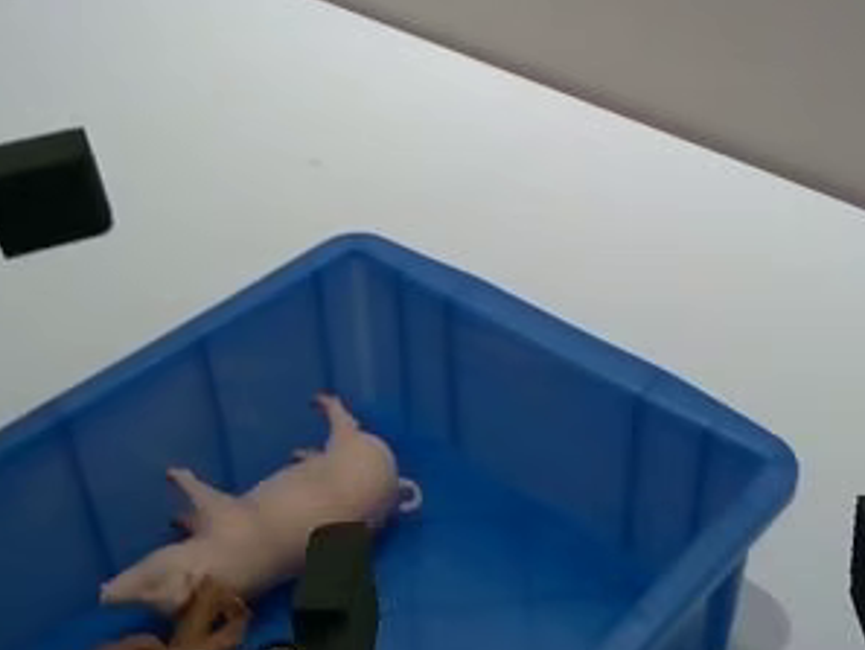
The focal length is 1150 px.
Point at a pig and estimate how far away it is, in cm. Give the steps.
Location: (246, 540)
Edges: (99, 590), (388, 445)
Apparent span = sqrt((388 - 99)^2 + (590 - 445)^2) = 323 px
Physical span ≈ 9.2 cm
Depth = focal length * physical span / apparent span = 1150 * 9.2 / 323 = 32.8 cm
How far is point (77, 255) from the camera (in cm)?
50.2
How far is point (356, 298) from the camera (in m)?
0.391
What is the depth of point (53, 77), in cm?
63.2
